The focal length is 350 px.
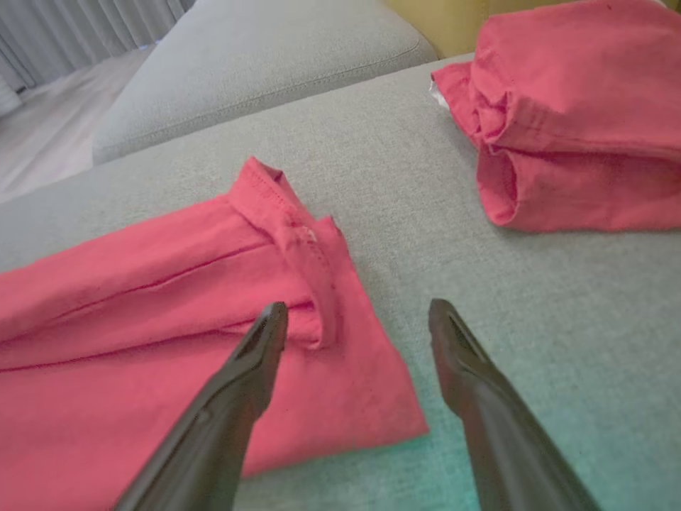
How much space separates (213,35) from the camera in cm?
68.6

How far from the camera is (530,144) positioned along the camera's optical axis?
143mm

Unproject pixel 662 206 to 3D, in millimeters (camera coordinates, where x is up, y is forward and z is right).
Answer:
(21, 142, 137)

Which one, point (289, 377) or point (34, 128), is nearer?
point (289, 377)

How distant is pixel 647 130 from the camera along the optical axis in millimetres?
142

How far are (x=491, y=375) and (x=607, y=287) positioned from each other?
8.7 centimetres

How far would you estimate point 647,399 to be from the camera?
9.9 centimetres

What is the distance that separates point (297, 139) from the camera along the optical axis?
0.271 m

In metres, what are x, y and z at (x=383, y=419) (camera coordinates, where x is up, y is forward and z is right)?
(-0.052, 0.107, 0.014)

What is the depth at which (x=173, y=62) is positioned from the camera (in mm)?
628

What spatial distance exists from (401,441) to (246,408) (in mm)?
55

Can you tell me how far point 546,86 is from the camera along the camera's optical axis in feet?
0.500

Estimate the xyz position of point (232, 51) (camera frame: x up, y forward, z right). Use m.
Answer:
(0.318, 0.573, -0.168)

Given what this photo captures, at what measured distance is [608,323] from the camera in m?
0.119

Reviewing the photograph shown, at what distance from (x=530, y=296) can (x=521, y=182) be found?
4.6 cm

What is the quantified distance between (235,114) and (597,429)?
0.526m

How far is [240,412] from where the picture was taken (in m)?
0.075

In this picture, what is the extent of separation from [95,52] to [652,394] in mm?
3995

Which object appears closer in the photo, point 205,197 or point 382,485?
point 382,485

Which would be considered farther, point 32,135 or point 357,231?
point 32,135

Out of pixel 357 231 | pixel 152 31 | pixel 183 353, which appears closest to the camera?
pixel 183 353

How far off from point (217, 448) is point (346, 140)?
0.221m

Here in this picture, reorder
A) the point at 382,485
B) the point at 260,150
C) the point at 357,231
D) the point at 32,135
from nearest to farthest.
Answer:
the point at 382,485 → the point at 357,231 → the point at 260,150 → the point at 32,135
